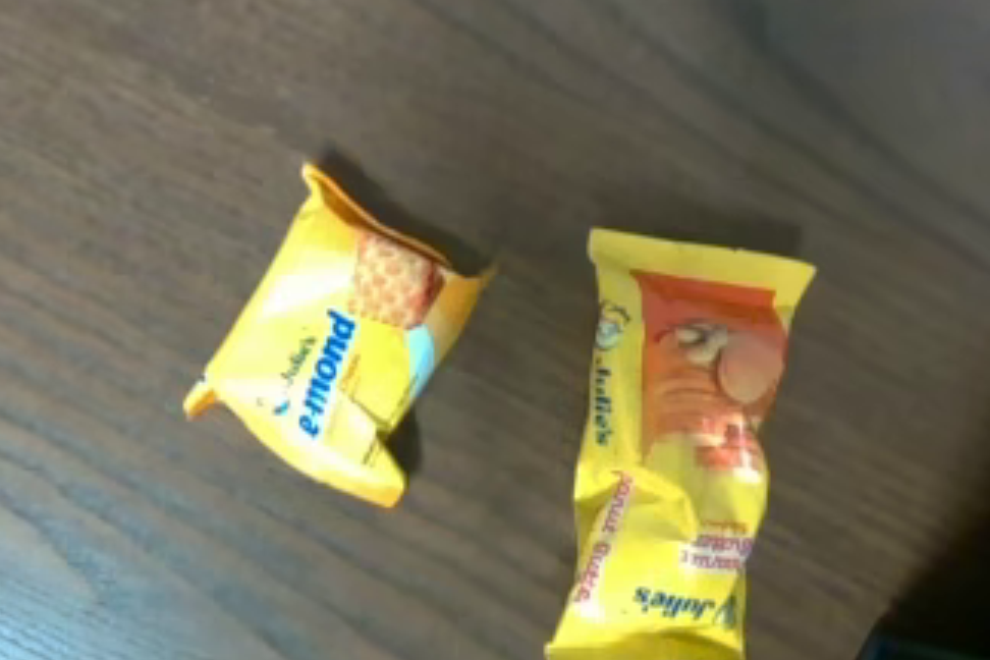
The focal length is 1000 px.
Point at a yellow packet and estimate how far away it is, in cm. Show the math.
Pixel: (698, 300)
Edge pixels: (580, 452), (766, 471)
Size in pixels = sqrt((766 - 580)^2 + (471 - 452)^2) = 187 px
Real size ≈ 4.9 cm
Distance = focal length * real size / size in pixels = 1000 * 4.9 / 187 = 26.2 cm
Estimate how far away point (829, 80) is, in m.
0.298
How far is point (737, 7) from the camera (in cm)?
29.7
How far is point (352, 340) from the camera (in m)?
0.258
